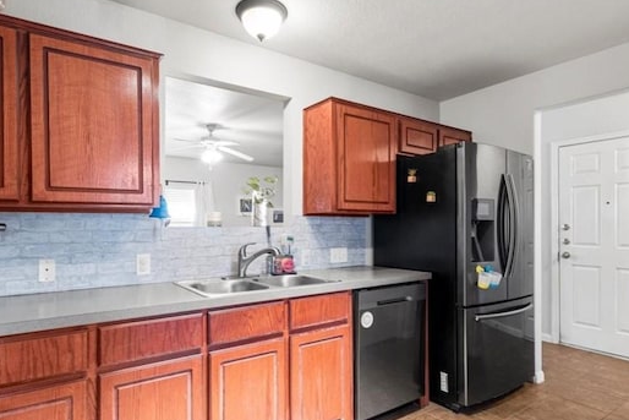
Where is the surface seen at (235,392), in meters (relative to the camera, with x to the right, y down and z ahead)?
(-0.37, 0.86, 1.70)

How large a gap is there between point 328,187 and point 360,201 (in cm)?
27

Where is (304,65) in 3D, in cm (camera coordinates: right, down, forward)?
(-9, -110, 293)

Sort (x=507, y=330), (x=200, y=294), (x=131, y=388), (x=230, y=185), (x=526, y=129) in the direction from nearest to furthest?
(x=131, y=388)
(x=200, y=294)
(x=507, y=330)
(x=526, y=129)
(x=230, y=185)

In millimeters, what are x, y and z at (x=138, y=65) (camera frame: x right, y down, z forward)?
(-874, -713, 1840)

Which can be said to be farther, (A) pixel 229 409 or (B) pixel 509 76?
(B) pixel 509 76

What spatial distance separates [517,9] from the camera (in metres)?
2.38

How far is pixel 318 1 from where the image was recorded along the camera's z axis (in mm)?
2210

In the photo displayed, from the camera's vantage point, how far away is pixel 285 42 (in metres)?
2.64

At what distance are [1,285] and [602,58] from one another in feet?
13.3

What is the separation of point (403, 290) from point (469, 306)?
47cm

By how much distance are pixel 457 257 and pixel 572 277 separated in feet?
7.00

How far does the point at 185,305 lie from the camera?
158 cm

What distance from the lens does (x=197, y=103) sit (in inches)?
149

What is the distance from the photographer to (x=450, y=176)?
2606 mm

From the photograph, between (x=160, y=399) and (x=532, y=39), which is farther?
(x=532, y=39)

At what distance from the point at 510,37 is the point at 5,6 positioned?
2990 millimetres

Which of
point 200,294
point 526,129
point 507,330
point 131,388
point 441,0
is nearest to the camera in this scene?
point 131,388

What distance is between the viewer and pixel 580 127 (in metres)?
3.90

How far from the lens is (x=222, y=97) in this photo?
3614 millimetres

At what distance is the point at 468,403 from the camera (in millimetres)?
2455

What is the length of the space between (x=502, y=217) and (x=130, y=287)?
247 cm

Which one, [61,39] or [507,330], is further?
[507,330]
